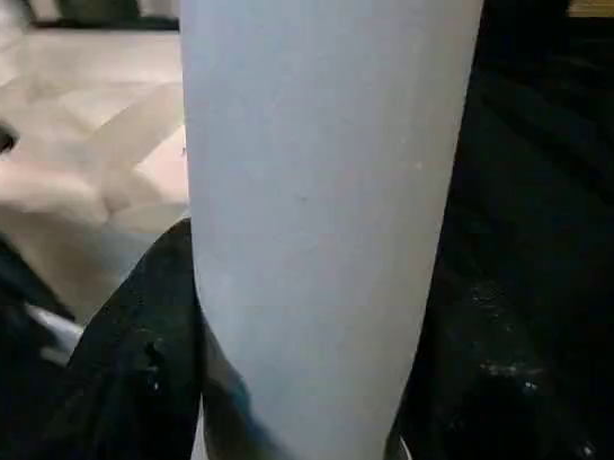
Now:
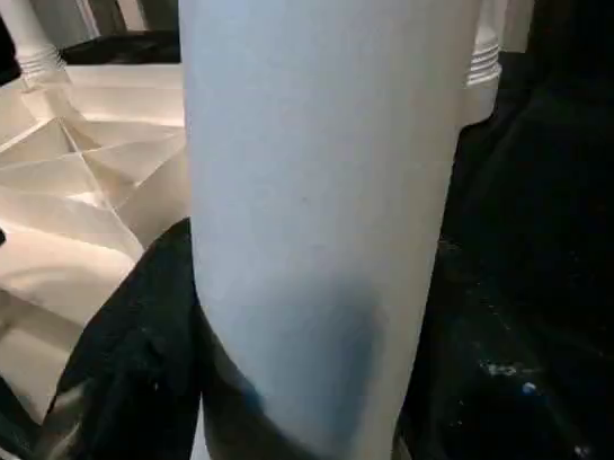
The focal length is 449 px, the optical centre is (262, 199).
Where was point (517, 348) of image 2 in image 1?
on the gripper
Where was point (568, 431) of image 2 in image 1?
on the gripper
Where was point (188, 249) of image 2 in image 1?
on the gripper
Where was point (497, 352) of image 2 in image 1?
on the gripper
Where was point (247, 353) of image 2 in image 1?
moved
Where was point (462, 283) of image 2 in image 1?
on the gripper
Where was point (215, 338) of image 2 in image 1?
on the gripper
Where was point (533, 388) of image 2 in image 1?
on the gripper
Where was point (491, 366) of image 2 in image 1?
on the gripper
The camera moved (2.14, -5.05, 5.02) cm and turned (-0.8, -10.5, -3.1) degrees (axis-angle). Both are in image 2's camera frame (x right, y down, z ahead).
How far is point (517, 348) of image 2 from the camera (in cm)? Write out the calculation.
In image 1: it moves with the camera, so can't triangulate
Depth ≈ 6.4 cm
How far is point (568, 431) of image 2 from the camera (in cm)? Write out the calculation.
In image 1: it moves with the camera, so can't triangulate
Depth ≈ 5.4 cm
